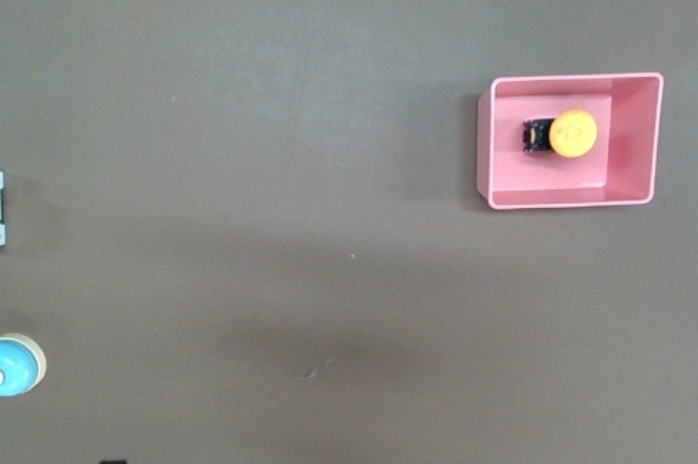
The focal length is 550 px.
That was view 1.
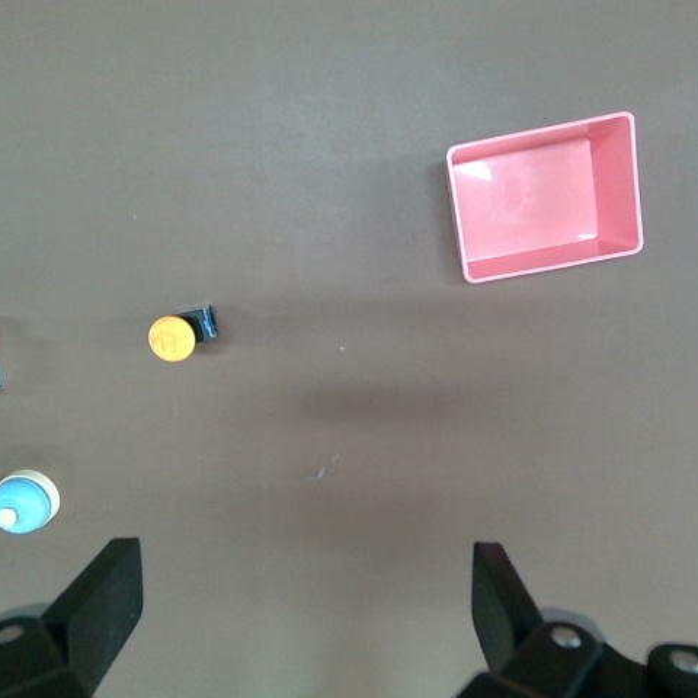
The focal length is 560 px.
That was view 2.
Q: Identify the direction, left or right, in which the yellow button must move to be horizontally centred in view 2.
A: right
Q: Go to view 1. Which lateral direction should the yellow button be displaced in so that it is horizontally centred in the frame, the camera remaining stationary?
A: left
